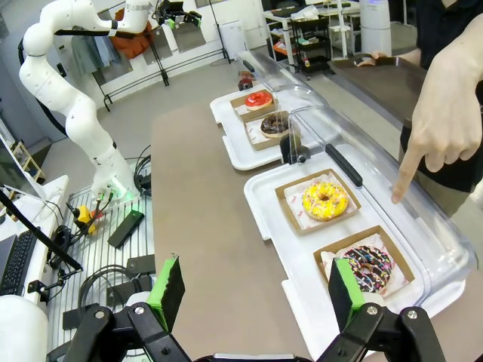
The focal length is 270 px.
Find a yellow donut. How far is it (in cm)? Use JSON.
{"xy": [326, 200], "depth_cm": 56.8}
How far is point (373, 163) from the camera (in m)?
0.374
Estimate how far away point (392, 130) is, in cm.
199.3
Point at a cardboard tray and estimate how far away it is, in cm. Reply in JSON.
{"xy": [279, 190], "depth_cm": 60.1}
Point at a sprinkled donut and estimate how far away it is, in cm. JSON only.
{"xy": [370, 263], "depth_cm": 42.2}
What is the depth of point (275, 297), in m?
0.463
